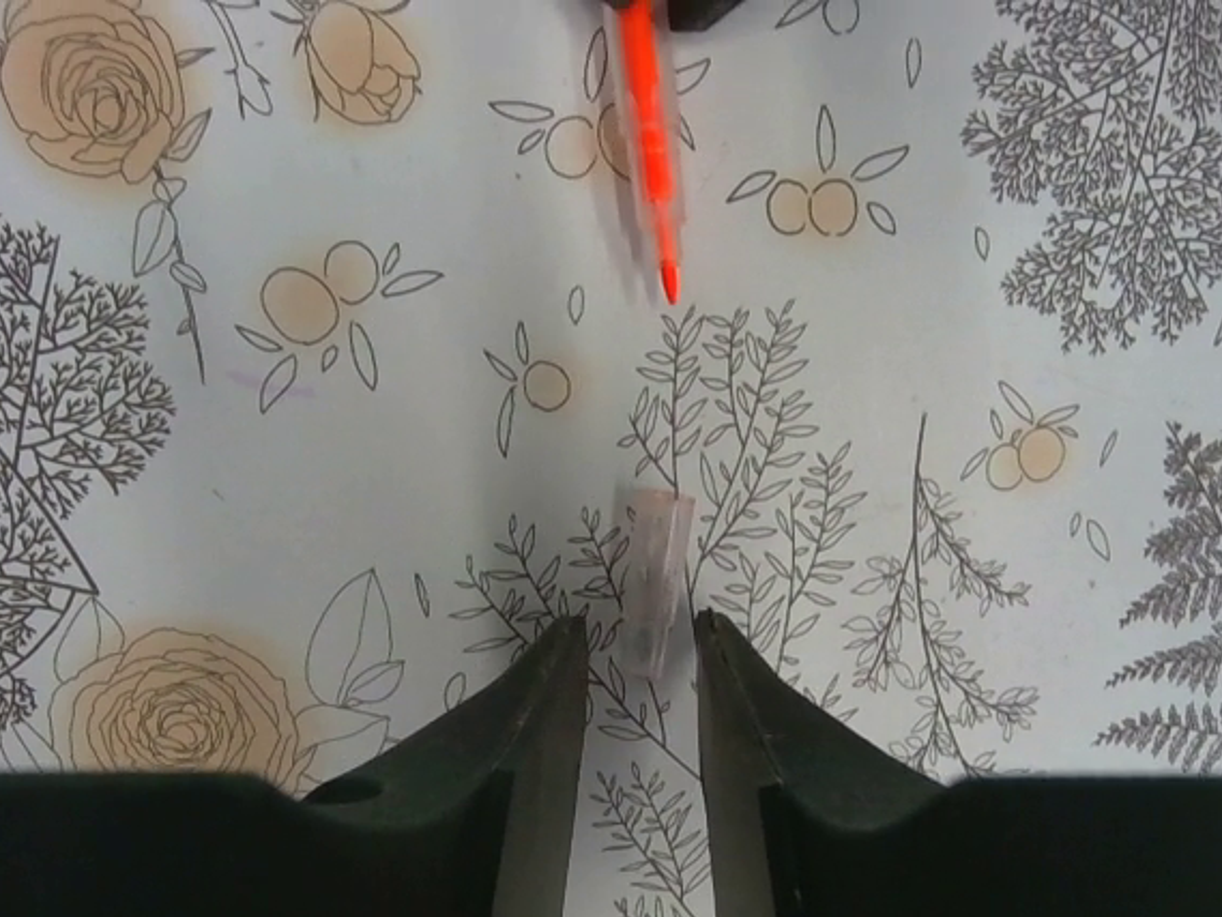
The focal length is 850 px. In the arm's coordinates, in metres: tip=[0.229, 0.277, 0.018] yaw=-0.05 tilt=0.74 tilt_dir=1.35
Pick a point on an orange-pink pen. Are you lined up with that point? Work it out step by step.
Orange-pink pen: at (643, 86)
Where the gripper would land if lowered vertically: (635, 624)
Error right in the image ≈ 0.000 m
Error up in the image ≈ 0.089 m
Image right, in the arm's axes = (cos(yaw), sin(yaw)) = (cos(-0.05), sin(-0.05)) = (0.999, -0.050)
Image up, in the arm's axes = (-sin(yaw), cos(yaw)) = (0.050, 0.999)
Move = error right * image right + error up * image up = 0.000 * (0.999, -0.050) + 0.089 * (0.050, 0.999) = (0.004, 0.089) m
New position = tip + move = (0.229, 0.277) + (0.004, 0.089) = (0.233, 0.366) m
Distance to move = sqrt(0.004^2 + 0.089^2) = 0.089 m
Lined up (within 0.02 m)? 0.089 >= 0.02, so no
